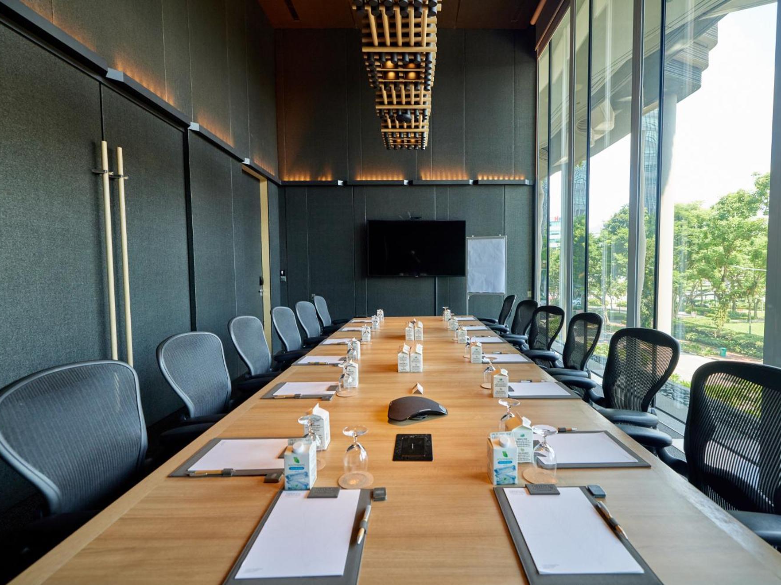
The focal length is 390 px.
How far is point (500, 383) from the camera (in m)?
1.831
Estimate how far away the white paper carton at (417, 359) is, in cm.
234.2
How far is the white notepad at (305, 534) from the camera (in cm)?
87.0
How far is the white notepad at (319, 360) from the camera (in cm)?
266.2
